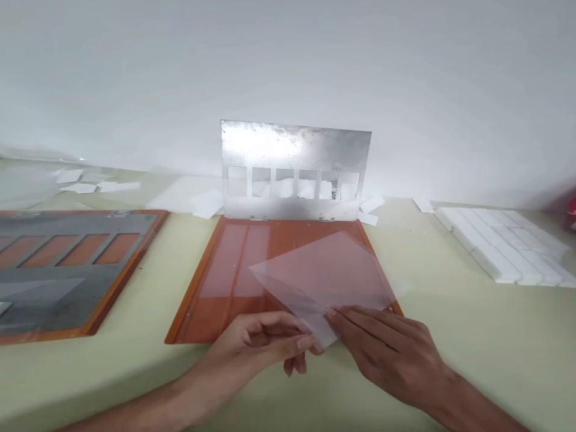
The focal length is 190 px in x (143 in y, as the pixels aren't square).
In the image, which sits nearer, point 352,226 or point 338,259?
point 338,259

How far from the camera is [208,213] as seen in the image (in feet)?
1.348

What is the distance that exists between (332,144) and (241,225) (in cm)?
28.0

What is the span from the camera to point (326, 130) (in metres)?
0.354

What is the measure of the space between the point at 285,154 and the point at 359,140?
0.499ft

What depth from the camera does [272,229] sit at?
0.390 metres

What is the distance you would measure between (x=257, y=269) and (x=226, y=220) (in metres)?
0.155

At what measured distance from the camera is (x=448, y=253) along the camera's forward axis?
14.89 inches

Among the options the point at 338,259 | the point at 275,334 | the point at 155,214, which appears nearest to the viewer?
the point at 275,334

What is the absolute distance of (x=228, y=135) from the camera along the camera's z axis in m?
0.350

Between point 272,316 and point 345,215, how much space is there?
28.7 cm

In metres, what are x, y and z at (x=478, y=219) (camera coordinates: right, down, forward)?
(0.469, 0.011, 0.430)

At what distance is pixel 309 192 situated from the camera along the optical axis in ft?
1.376

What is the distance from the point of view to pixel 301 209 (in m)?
0.405

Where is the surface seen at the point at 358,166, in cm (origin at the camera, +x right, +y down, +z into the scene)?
(14.6, -13.5, 37.6)

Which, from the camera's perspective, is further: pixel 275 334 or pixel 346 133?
pixel 346 133

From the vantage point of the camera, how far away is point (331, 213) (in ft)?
1.341

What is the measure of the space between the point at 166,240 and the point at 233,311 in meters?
0.214

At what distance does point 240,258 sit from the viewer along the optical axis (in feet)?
1.088

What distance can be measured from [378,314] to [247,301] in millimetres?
173

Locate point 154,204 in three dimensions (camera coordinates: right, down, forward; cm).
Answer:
(-29.3, -3.4, 43.7)

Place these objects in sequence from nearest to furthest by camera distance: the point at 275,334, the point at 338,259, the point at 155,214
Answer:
the point at 275,334 < the point at 338,259 < the point at 155,214
